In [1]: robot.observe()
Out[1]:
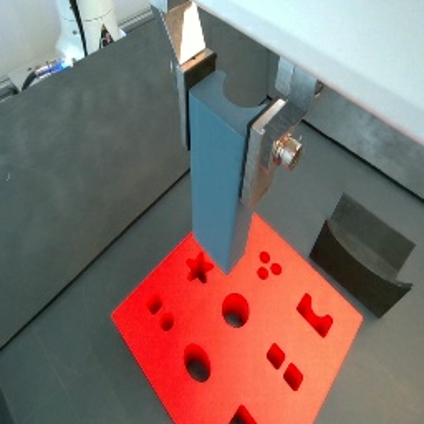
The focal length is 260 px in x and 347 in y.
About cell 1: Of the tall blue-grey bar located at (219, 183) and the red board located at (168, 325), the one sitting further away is the red board.
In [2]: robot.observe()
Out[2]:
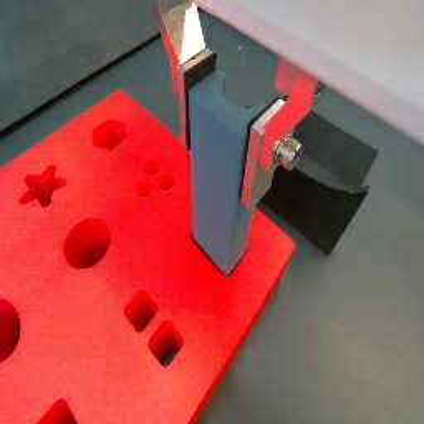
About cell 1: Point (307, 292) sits 34.2 cm from the camera.
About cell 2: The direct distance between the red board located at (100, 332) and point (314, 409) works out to 16.4 cm.
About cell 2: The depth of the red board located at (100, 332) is 16.9 cm.
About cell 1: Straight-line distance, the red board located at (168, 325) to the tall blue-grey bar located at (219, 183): 23.7 cm.
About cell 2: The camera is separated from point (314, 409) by 19.7 cm.
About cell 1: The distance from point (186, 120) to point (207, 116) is 1.9 cm.
